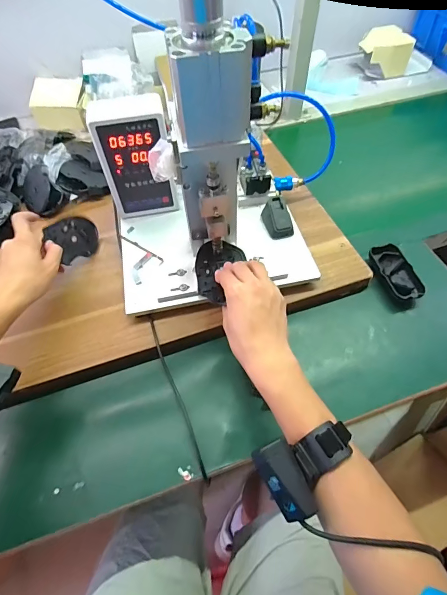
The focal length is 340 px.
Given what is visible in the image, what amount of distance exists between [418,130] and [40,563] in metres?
1.649

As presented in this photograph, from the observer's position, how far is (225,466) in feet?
1.444

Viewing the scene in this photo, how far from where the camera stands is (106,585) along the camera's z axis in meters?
0.481

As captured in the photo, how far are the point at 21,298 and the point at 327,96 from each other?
926 millimetres

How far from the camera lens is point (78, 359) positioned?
501 mm

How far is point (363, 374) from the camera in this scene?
495 mm

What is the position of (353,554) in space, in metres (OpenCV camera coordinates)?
(0.115, 0.227, 0.304)

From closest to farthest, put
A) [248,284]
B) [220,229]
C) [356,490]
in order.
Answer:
[356,490] < [248,284] < [220,229]

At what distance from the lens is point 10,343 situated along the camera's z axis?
19.39 inches

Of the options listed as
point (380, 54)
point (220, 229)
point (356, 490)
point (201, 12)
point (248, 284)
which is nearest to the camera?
point (201, 12)

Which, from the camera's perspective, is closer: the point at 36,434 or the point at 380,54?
the point at 36,434

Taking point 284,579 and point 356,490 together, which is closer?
point 356,490

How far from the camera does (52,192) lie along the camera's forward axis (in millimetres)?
656

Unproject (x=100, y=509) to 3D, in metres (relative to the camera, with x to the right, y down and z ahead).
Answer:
(-0.152, 0.262, 0.425)

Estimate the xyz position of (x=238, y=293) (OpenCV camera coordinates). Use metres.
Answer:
(0.017, -0.005, 0.404)

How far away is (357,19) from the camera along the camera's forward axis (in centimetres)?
111.6

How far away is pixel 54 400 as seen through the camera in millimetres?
502

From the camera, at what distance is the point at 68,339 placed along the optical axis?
1.687 ft

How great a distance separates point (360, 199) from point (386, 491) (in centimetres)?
114.4

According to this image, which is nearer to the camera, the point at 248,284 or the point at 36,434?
the point at 248,284

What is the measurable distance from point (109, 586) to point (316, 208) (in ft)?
2.280

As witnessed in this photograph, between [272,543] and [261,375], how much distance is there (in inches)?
12.87

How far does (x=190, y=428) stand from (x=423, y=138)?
3.790 feet
